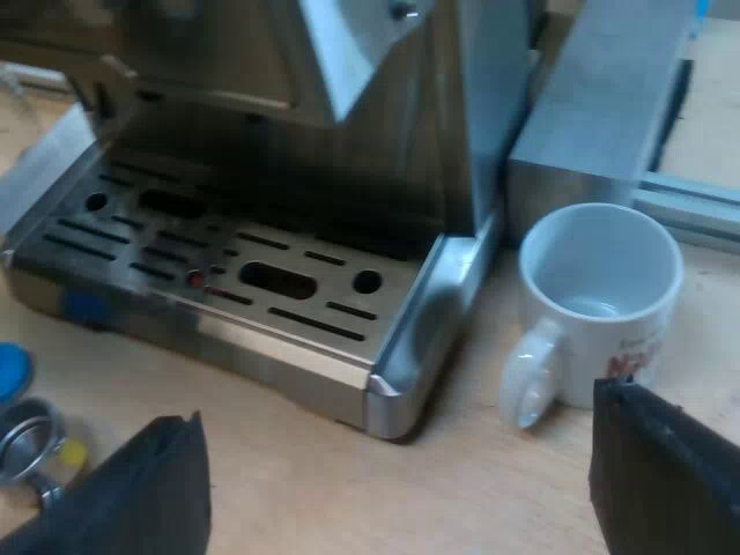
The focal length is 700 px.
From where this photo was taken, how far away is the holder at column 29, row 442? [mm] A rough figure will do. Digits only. 443
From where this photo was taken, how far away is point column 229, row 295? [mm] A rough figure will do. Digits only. 447
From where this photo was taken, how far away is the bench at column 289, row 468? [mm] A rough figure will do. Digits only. 430
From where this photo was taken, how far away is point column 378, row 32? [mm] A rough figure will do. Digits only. 275
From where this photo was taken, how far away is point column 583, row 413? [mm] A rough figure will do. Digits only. 424
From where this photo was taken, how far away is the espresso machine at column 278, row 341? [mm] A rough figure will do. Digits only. 420
